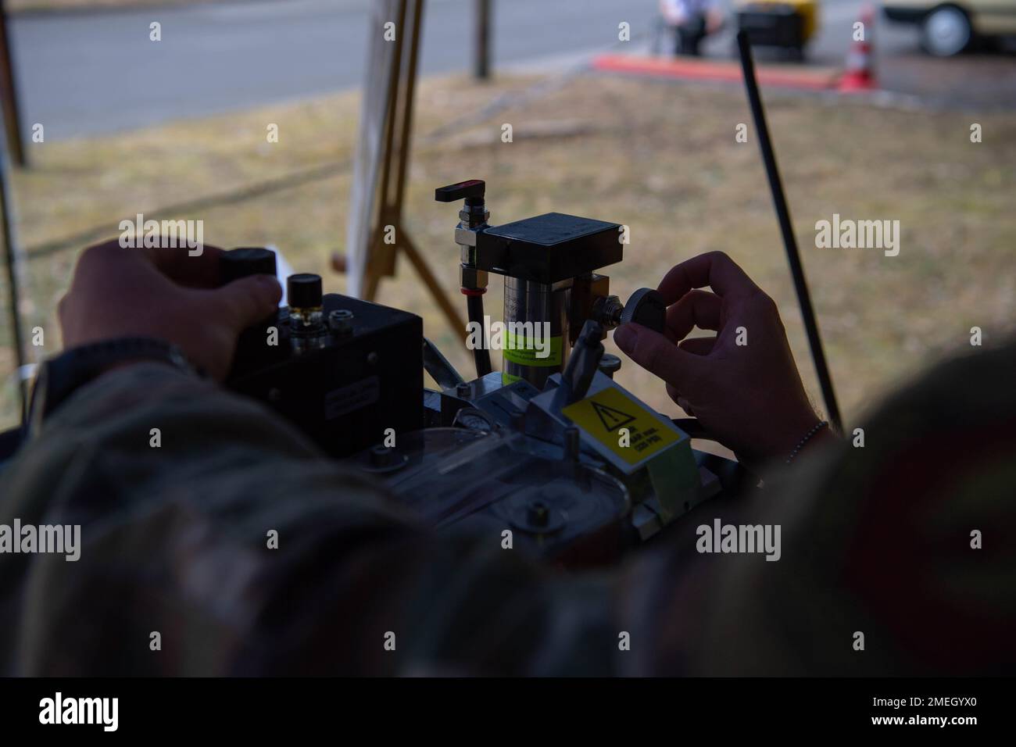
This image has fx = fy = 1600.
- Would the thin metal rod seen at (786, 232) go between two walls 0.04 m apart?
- Yes.
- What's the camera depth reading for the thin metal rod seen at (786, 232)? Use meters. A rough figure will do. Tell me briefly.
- 2.8 m, roughly.
